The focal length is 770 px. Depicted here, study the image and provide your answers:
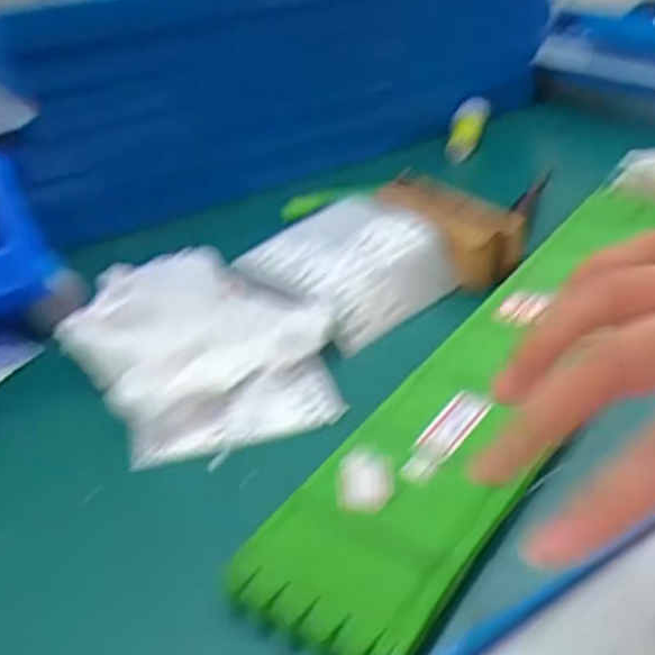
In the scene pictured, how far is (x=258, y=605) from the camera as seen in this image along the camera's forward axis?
0.239m

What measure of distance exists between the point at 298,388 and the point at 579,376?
0.526ft

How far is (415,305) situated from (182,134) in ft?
0.693

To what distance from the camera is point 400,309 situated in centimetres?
38.8

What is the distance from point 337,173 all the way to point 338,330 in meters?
0.248

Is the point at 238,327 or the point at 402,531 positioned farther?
the point at 238,327

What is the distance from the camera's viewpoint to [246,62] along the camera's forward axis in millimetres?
499

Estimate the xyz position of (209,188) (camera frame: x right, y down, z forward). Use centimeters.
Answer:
(-8.1, -9.5, 53.2)

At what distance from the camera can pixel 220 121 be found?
51.6 cm

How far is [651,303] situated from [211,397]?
0.637ft

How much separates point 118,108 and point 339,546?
0.328 meters

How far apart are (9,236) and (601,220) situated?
0.327 meters

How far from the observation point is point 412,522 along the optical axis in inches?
10.06

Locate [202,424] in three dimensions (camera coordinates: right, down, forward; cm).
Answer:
(-5.3, 4.1, 32.7)

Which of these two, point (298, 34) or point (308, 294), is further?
point (298, 34)

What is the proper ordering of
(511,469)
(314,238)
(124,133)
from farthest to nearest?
1. (124,133)
2. (314,238)
3. (511,469)

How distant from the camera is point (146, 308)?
1.242 feet

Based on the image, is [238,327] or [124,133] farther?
[124,133]

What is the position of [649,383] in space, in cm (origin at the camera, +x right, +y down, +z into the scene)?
(8.5, 1.5, 20.0)

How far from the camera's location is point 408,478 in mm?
275

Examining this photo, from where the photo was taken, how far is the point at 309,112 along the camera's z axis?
1.799 ft

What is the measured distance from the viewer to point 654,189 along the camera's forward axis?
47.2 cm

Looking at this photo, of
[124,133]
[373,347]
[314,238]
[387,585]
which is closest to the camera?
[387,585]
